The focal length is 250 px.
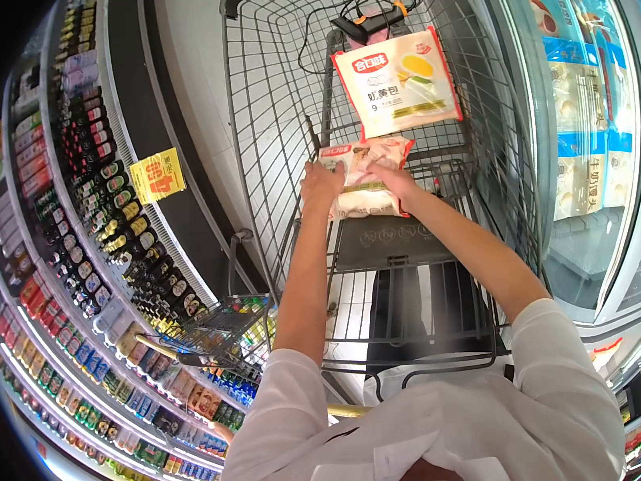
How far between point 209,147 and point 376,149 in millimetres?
1084

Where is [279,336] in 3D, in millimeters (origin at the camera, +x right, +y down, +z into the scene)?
(-61, 135, 327)

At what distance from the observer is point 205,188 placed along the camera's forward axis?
1.34 metres

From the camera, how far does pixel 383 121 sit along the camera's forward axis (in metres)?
0.48

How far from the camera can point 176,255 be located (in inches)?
46.84

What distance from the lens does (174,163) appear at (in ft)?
3.23

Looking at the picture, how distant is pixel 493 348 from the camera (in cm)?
26.7

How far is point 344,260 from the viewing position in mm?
504

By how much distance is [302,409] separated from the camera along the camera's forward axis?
22.6 cm

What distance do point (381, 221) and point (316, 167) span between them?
0.18 meters

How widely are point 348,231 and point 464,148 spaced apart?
39.0 cm

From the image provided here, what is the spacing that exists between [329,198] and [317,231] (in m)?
0.07

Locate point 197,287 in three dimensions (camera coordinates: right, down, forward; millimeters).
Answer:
(-728, 271, 1296)

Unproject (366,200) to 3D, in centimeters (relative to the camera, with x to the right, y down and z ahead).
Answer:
(8.8, -7.8, 46.9)

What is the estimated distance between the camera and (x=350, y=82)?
454 mm

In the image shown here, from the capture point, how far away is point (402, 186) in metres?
0.41

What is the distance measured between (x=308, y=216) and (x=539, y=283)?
373 mm

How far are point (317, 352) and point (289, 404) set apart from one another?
0.373ft
